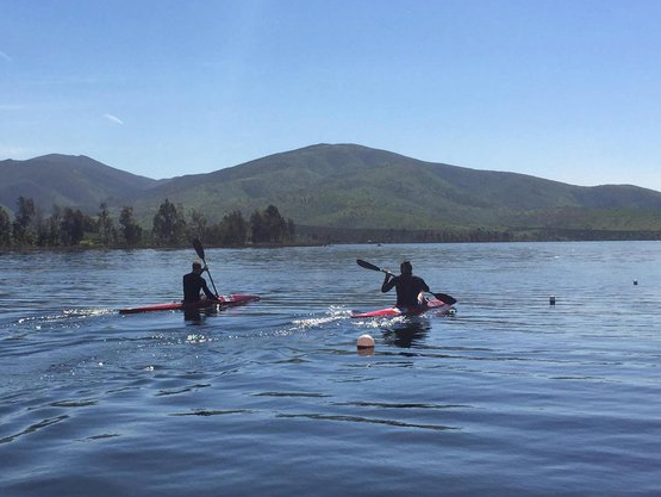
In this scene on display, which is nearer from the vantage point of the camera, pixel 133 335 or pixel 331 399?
pixel 331 399

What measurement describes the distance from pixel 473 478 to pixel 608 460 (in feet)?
8.62

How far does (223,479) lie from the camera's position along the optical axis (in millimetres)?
11203

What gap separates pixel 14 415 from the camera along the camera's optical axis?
596 inches

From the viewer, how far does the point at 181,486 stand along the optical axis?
10753 mm

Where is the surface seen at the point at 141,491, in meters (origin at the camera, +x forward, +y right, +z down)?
(10.46, -2.64, 3.42)

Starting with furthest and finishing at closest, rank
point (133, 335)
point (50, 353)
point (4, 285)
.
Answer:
point (4, 285), point (133, 335), point (50, 353)

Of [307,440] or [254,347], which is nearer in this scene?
[307,440]

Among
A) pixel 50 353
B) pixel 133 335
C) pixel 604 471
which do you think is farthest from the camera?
pixel 133 335

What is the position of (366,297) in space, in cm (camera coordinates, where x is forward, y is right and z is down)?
(5137, 222, 328)

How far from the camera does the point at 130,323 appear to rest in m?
31.7

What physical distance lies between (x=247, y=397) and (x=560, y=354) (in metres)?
12.0

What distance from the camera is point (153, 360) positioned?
22.9 meters

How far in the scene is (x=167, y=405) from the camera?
54.7ft

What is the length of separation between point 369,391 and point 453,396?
193cm

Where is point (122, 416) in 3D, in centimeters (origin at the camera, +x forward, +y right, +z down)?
(1542, -429, 349)

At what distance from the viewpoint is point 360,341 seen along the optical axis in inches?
1024

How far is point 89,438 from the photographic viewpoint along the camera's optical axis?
13.5 metres

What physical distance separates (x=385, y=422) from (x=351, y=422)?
644 millimetres

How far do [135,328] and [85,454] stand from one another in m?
18.1

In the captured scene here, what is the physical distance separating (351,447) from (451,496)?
2.92 m

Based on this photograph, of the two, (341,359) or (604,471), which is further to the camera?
(341,359)

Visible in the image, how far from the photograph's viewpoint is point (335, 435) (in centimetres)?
1420
